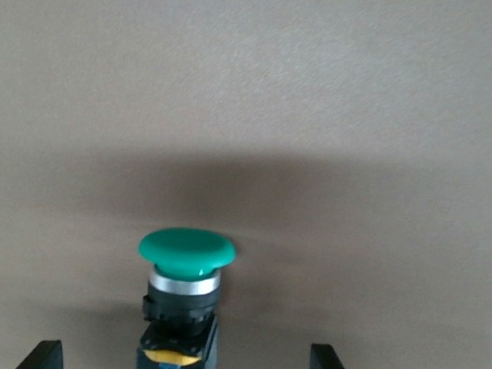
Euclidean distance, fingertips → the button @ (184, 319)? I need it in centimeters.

1.4 cm

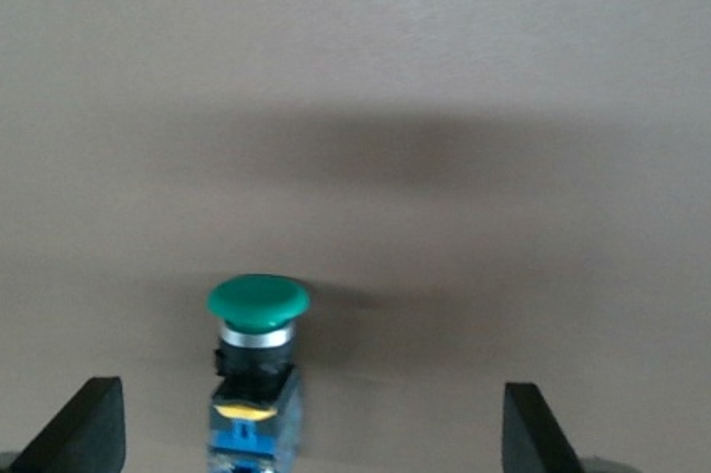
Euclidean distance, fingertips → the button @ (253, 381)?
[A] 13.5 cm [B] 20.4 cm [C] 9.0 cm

[C]

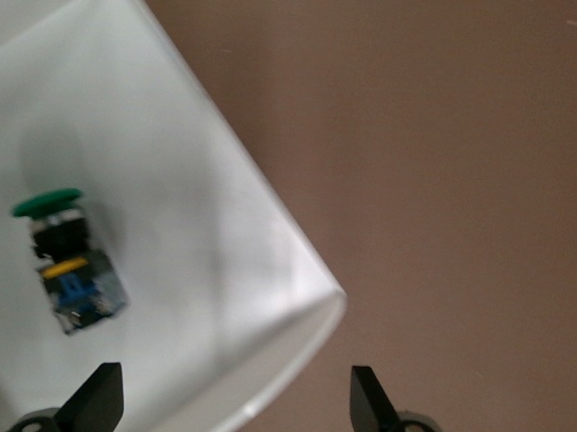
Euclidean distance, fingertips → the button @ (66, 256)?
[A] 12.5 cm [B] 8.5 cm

[A]

